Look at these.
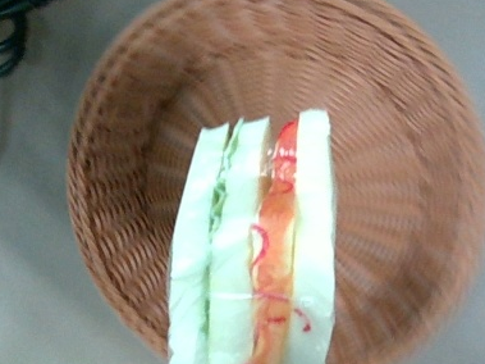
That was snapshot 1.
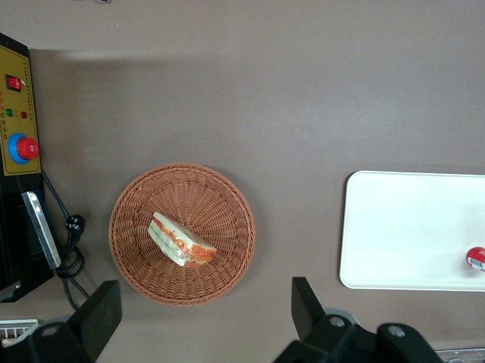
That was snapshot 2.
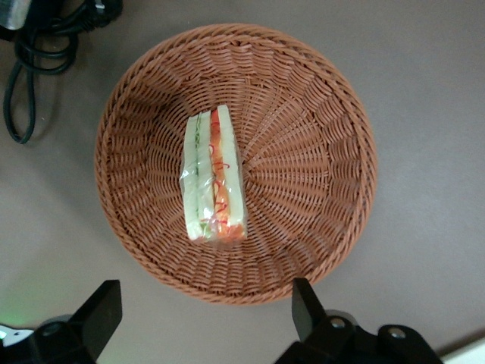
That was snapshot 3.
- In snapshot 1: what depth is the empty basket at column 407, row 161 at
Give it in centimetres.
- Looks like 34.8 centimeters.
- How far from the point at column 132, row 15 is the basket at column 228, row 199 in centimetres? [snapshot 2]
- About 42.2 centimeters apart.
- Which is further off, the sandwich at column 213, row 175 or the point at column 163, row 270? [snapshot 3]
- That's the point at column 163, row 270.
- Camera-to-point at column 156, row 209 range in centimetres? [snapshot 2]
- Roughly 62.7 centimeters.
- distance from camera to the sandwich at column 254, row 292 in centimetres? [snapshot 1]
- 13.0 centimeters from the camera.
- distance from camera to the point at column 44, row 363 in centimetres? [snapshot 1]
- 48.5 centimeters.
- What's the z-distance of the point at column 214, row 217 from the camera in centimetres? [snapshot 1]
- 14.3 centimeters or so.
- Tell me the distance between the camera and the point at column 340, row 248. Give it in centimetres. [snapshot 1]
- Close to 37.4 centimeters.
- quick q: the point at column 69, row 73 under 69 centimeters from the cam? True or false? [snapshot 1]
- True.
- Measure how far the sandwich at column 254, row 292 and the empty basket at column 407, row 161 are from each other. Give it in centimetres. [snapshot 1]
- roughly 25.1 centimeters
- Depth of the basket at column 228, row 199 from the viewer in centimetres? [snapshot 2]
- That's 61.4 centimeters.
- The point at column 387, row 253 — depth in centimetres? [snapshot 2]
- I'd say 65.5 centimeters.
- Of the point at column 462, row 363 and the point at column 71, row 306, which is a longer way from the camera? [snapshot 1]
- The point at column 71, row 306, by depth.
